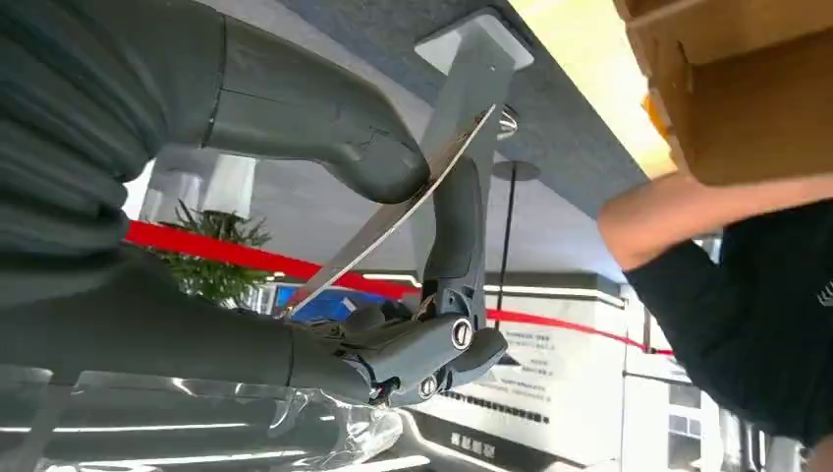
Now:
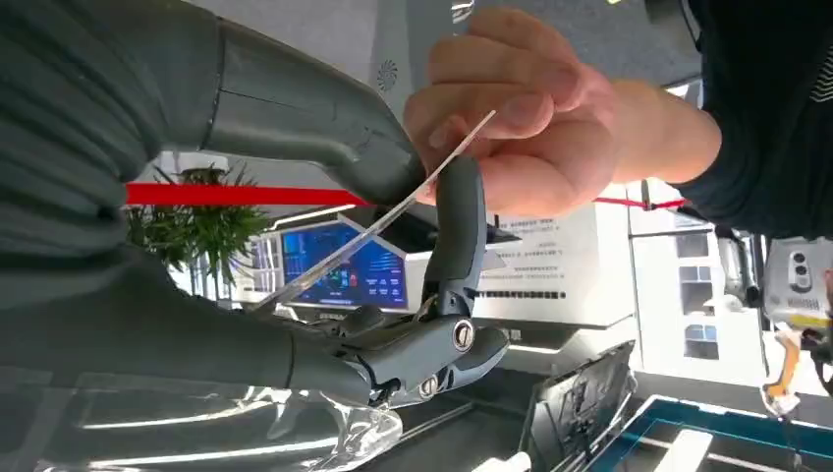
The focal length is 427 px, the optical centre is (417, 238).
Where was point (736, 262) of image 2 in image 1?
[736, 439]
